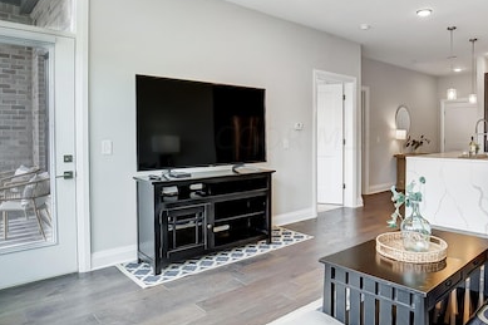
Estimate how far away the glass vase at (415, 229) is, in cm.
225.0
